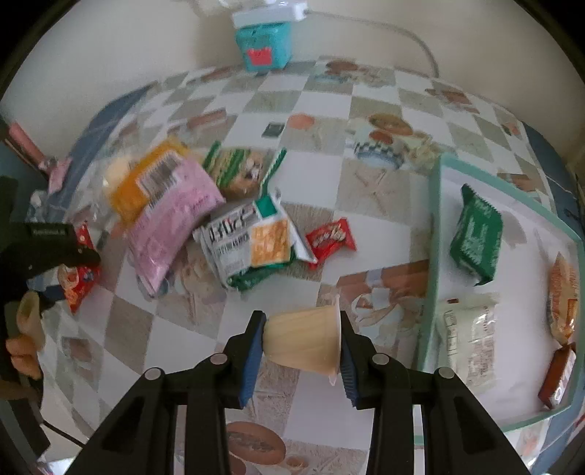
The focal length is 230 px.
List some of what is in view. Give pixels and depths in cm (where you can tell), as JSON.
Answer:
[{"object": "pink packet", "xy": [172, 227], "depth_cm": 15.2}, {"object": "white-green packet", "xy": [252, 245], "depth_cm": 14.7}, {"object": "cream pudding cup", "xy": [304, 340], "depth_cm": 9.6}, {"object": "teal-rimmed tray", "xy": [437, 235], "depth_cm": 14.0}, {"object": "teal box", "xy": [263, 48]}, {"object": "small red packet", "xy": [331, 241], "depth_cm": 15.6}]

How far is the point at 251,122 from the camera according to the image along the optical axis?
22.7 cm

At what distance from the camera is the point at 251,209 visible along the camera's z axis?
15.5 centimetres

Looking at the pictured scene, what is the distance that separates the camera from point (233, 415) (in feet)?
0.443

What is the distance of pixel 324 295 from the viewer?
159 mm

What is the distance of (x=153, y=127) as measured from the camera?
0.849 feet

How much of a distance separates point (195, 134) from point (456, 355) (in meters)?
0.347

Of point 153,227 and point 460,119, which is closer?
point 153,227

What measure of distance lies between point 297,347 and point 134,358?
17.0cm

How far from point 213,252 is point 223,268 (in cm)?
1.6

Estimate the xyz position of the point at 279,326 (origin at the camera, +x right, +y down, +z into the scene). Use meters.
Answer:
(-0.008, 0.033, 0.103)

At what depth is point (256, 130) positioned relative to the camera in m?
0.220

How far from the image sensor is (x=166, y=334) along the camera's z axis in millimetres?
159

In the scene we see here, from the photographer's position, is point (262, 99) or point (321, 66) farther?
point (321, 66)

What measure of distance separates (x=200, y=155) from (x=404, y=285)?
0.790 ft

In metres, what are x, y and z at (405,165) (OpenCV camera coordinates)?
(0.107, -0.090, 0.189)

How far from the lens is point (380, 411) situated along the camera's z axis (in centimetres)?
5.1

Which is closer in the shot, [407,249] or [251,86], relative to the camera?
[407,249]
